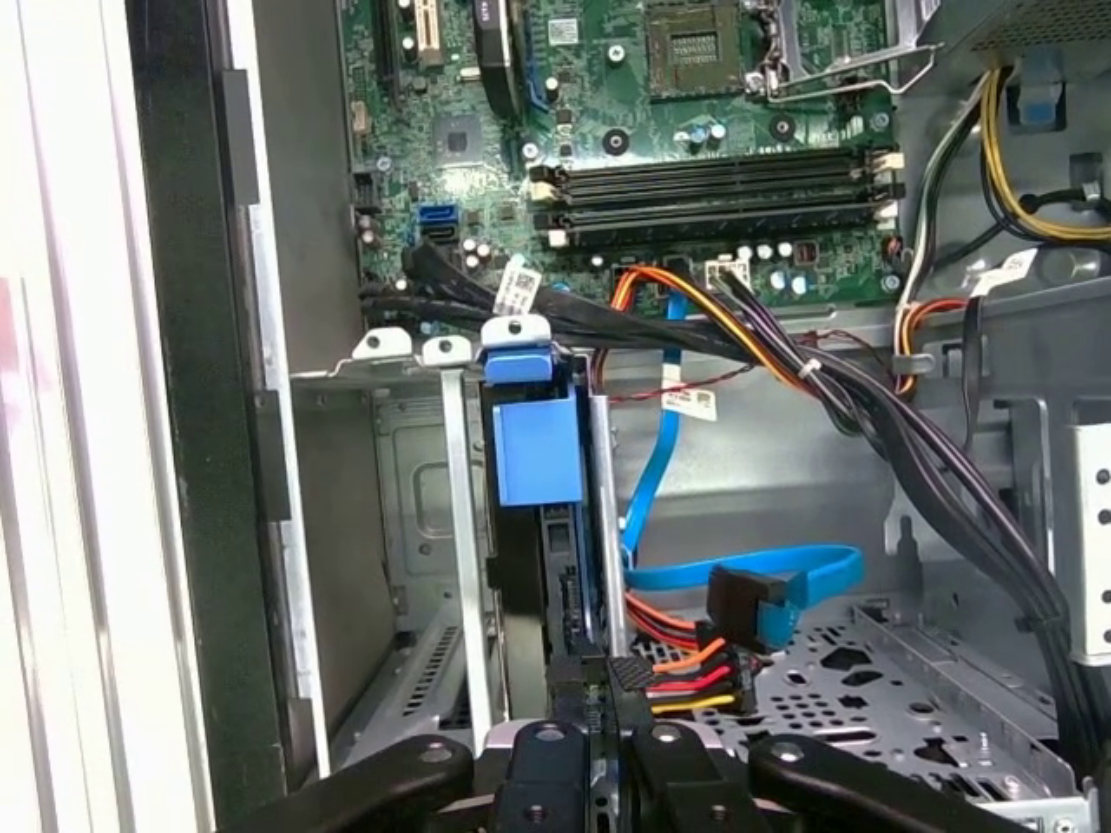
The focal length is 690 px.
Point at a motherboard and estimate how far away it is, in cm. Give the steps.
Position in the image: (577, 137)
Opposite edges: (351, 153), (896, 153)
Apparent span = 896 - 351 = 545 px
Actual span ≈ 24.0 cm
Depth = focal length * actual span / apparent span = 690 * 24.0 / 545 = 30.4 cm
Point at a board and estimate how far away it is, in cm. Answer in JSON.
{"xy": [429, 146], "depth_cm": 31.1}
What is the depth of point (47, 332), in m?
0.34
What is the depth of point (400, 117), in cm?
31.0
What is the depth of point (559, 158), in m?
0.31
